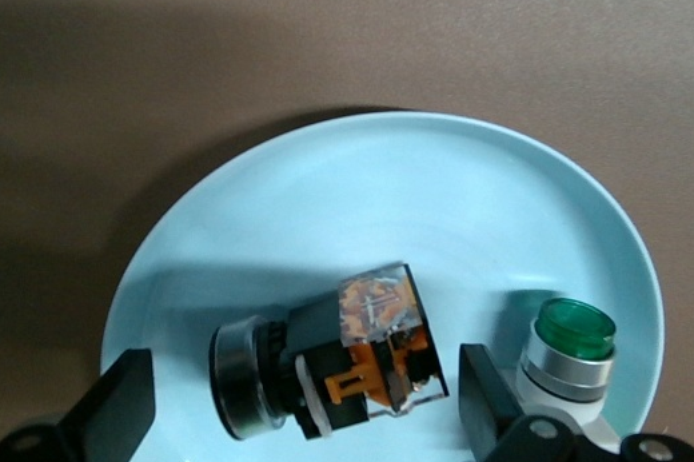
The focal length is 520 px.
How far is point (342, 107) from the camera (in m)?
0.161
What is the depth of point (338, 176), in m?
0.163
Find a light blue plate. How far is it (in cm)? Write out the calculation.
Position in the image: (502, 226)
Edge pixels: (116, 294), (659, 294)
Size in pixels = 659 - 116 = 543 px
Actual size ≈ 17.2 cm
Distance = focal length * actual size / size in pixels = 520 * 17.2 / 543 = 16.5 cm
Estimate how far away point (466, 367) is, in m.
0.138
